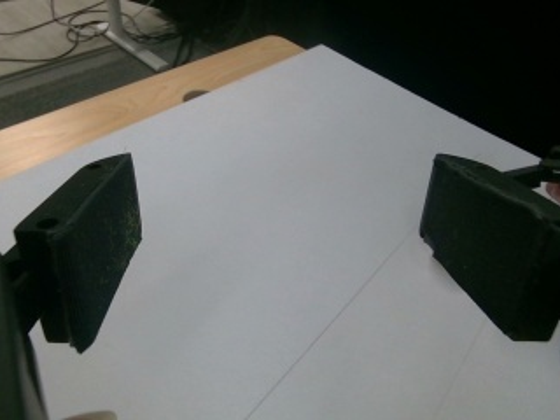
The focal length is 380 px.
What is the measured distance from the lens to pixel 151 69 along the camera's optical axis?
1710mm

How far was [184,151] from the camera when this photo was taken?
15.74 inches

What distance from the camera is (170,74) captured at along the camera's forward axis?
53.5 cm

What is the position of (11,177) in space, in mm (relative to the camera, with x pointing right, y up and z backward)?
(-244, 29, -327)

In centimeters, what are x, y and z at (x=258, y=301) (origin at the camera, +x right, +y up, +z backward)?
(-1.8, -7.2, -29.7)

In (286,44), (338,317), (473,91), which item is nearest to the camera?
(338,317)

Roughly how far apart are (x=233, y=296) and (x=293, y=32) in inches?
57.77

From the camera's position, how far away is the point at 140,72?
169.3 cm

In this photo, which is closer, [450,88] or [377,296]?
[377,296]

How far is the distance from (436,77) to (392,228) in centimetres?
92.3

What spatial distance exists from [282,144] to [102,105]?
0.759 ft

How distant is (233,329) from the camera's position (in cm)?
27.7

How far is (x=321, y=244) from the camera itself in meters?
0.352

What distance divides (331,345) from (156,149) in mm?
259

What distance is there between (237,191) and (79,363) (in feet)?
0.661

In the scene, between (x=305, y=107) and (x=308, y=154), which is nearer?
(x=308, y=154)

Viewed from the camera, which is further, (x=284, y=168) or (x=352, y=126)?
(x=352, y=126)

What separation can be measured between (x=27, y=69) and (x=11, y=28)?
402 millimetres

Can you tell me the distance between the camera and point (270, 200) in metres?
0.376

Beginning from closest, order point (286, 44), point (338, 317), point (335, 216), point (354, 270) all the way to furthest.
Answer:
point (338, 317) < point (354, 270) < point (335, 216) < point (286, 44)

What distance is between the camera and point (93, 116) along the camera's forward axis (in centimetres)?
44.1

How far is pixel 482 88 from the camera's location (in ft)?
3.410

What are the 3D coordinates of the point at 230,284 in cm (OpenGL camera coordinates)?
(-4.0, -6.0, -30.2)
